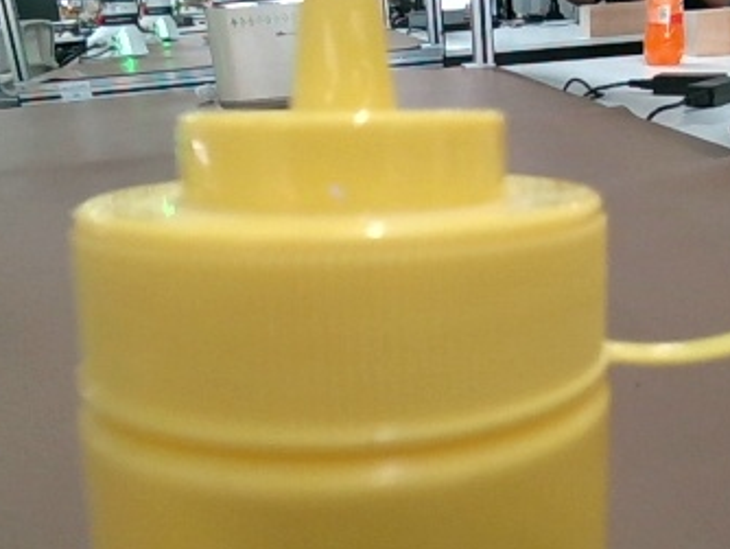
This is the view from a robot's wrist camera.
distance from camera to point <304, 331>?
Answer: I'd say 8 cm.
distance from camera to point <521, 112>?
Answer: I'd say 121 cm.
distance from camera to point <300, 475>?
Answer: I'd say 8 cm.
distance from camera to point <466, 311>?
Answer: I'd say 8 cm.
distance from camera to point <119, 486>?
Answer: I'd say 9 cm.
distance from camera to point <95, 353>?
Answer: I'd say 9 cm.
